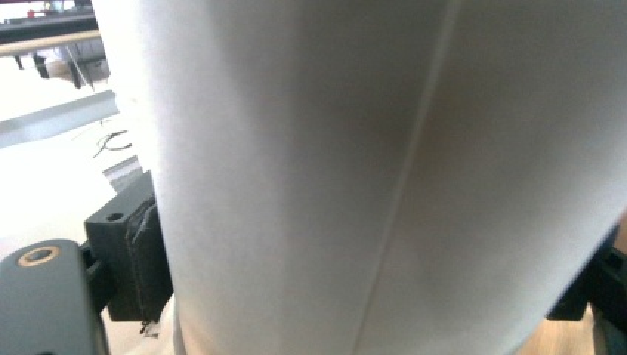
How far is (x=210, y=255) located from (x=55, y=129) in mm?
1949

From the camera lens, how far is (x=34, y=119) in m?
1.47

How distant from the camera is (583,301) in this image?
0.07m

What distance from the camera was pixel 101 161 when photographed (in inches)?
72.14

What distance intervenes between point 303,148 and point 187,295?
0.05 meters

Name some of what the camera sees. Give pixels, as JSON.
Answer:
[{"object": "cup", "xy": [385, 178]}]

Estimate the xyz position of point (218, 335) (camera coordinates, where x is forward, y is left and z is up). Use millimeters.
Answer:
(69, 21, -34)

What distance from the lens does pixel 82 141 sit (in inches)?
79.94

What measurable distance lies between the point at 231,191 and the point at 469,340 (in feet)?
0.19

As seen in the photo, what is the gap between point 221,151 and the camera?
0.05 metres

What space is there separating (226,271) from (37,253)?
0.146 feet

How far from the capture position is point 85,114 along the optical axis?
1638mm

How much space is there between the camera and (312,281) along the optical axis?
5.7 centimetres

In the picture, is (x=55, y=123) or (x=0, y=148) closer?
(x=0, y=148)

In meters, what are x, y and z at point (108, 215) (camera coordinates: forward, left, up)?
(0.071, 0.045, -0.008)

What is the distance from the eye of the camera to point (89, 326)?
0.05m

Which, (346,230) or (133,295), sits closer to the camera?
(346,230)

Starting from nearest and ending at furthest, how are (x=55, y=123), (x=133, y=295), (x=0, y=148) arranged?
(x=133, y=295)
(x=0, y=148)
(x=55, y=123)
